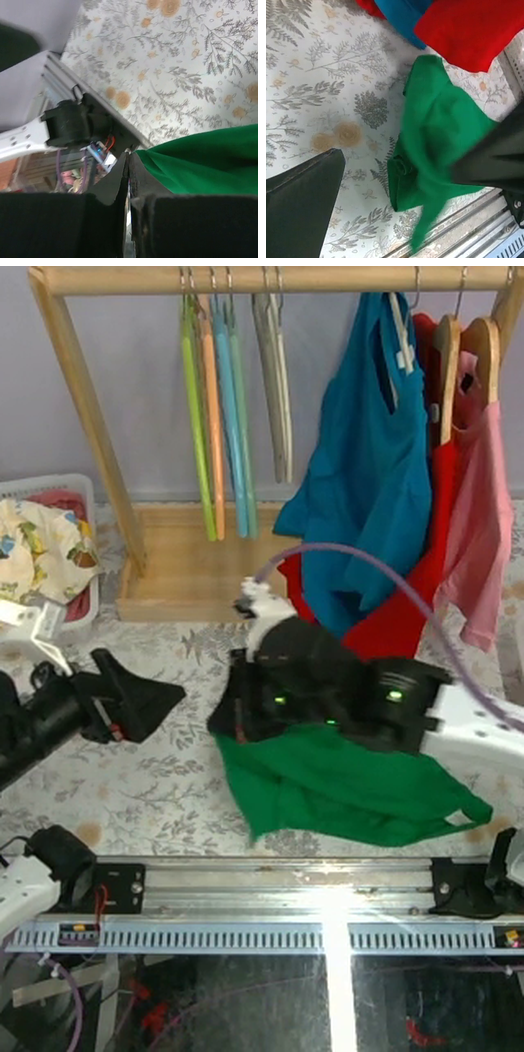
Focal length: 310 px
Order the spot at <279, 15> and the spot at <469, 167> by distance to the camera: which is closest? the spot at <469, 167>
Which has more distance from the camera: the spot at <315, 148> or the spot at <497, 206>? Probably the spot at <497, 206>.
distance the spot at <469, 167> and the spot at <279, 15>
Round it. Somewhere around 39 cm.
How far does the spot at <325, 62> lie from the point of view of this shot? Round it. Roughly 49 cm.
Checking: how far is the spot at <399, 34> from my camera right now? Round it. 57 cm or so.
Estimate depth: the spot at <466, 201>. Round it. It's roughly 54 cm from the lens.
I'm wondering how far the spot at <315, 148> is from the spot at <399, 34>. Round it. Roughly 26 cm.
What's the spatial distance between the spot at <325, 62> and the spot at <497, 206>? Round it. Best guess: 40 cm.
